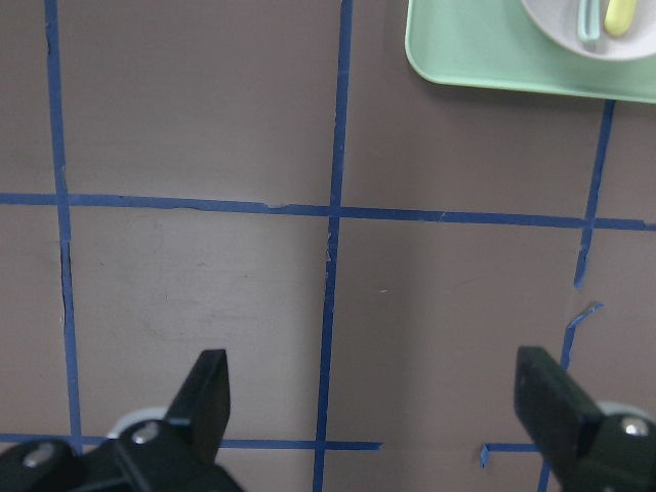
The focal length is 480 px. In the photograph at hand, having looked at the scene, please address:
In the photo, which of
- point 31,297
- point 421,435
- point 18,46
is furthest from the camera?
point 421,435

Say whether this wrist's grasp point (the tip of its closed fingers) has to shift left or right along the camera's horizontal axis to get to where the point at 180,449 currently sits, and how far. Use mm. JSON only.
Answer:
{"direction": "left", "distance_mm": 42}

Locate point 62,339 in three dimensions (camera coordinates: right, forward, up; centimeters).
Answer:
(-25.3, 44.1, -8.8)

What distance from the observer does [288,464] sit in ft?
1.576

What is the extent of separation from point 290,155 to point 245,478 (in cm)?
32.3

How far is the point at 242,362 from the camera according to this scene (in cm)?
45.5

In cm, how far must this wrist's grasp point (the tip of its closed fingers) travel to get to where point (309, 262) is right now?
28.4

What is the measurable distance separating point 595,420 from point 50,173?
44.2cm

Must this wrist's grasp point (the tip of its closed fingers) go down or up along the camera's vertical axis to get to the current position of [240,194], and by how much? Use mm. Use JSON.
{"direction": "up", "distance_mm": 83}

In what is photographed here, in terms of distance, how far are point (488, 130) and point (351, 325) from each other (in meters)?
0.217

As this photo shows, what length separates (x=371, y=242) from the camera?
43.9cm

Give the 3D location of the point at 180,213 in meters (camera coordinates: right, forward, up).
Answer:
(-0.138, 0.424, 0.027)

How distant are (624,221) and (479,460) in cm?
27.6

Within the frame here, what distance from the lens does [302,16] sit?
397 mm

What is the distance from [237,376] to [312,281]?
11.8 centimetres

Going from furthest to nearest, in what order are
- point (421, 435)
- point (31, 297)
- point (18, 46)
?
point (421, 435)
point (31, 297)
point (18, 46)

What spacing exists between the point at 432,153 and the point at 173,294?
26.6 cm

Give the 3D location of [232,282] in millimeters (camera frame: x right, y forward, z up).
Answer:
(-95, 439, -35)

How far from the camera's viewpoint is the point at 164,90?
0.403 m

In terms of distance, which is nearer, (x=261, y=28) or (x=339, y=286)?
(x=261, y=28)

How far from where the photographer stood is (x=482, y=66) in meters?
0.412

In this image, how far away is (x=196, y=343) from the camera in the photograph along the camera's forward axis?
449 mm

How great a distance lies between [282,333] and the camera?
1.483ft

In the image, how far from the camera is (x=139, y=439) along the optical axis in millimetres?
96

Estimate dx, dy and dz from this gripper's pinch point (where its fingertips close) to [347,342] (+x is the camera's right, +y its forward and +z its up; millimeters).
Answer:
(0, 298, -55)

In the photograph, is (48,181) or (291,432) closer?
(48,181)

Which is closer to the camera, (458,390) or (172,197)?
(172,197)
